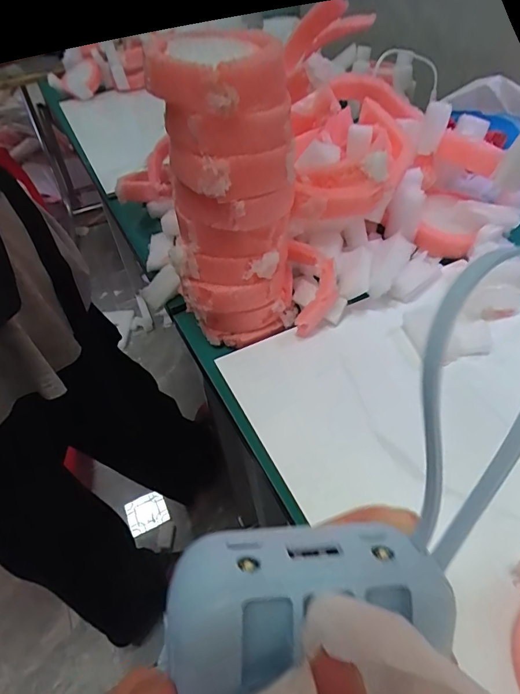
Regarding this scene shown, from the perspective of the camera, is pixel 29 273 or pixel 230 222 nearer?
pixel 230 222

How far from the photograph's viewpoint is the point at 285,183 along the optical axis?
0.34 meters

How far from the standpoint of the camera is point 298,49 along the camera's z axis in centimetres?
52.6

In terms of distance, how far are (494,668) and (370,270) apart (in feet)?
1.03

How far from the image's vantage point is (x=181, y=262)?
394mm

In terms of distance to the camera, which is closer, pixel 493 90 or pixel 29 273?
pixel 29 273

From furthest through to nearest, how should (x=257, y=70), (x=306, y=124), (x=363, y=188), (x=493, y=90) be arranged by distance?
(x=493, y=90) → (x=306, y=124) → (x=363, y=188) → (x=257, y=70)

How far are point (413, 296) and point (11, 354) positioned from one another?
37.6 centimetres

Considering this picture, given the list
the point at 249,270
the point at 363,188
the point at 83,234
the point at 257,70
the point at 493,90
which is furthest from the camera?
the point at 83,234

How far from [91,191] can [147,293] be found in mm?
1856

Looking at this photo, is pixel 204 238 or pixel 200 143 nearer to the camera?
pixel 200 143

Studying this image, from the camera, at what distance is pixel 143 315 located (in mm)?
1626

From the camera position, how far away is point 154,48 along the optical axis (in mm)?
308

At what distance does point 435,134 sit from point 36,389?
491 mm

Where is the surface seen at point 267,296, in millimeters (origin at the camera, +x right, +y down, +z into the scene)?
(7, -46, 407)

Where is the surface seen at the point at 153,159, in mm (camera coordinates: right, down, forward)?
(-140, -246, 592)

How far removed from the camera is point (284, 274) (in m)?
0.43

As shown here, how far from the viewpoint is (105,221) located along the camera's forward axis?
2.28 m

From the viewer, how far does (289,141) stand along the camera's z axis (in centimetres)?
33.7

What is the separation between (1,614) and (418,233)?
3.806 ft

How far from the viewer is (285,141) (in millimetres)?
336

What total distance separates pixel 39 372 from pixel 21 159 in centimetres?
255.5

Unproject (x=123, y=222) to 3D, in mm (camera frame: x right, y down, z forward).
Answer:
(-208, -190, 688)
